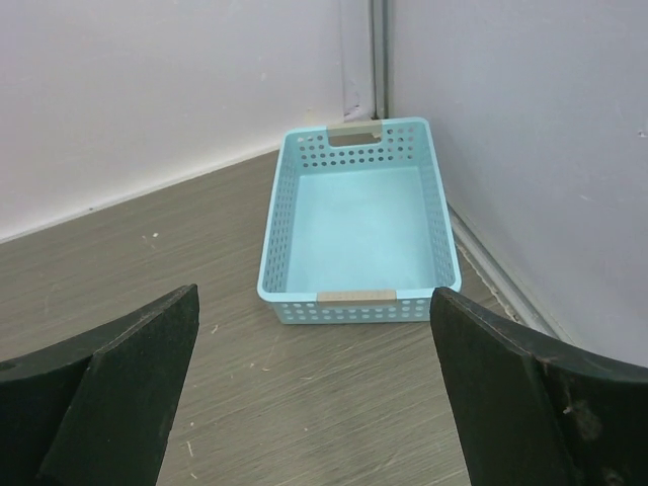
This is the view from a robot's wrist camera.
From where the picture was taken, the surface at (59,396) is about 0.070 m away.
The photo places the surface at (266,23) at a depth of 0.592 m.
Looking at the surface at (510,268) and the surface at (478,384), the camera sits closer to the surface at (478,384).
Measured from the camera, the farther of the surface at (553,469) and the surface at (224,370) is the surface at (224,370).
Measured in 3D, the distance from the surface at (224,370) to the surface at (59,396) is 0.410 m.
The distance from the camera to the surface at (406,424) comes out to 0.396 m.
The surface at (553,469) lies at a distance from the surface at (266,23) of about 0.653 m.
